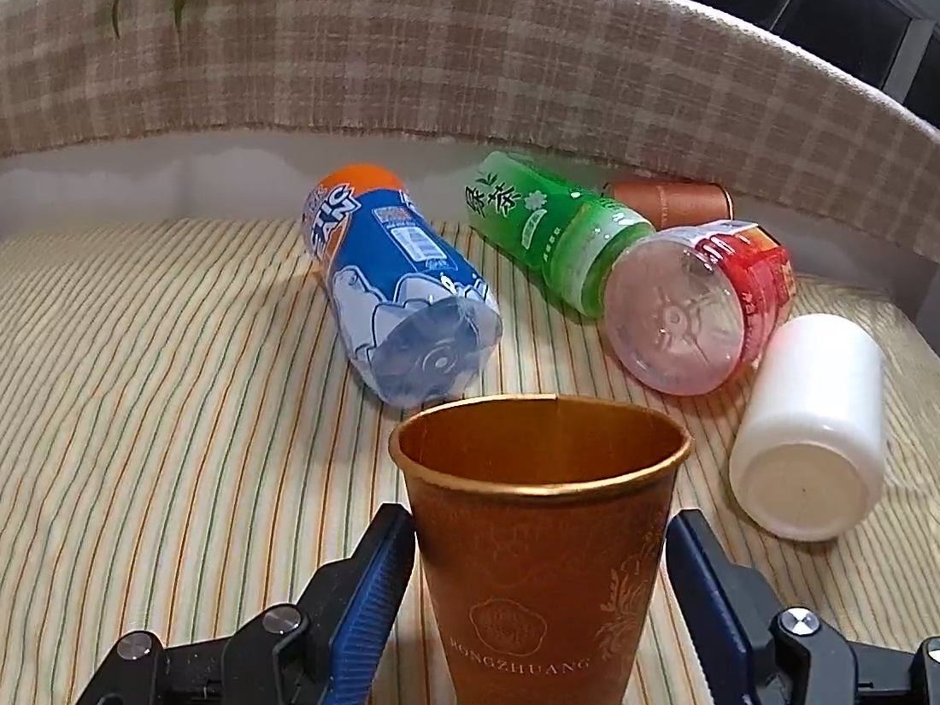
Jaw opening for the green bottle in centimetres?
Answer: ~5.9 centimetres
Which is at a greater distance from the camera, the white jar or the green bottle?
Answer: the green bottle
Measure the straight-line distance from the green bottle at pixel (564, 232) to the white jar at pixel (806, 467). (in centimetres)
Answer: ~17.5 centimetres
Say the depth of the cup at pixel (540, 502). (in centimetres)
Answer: ~9.7 centimetres
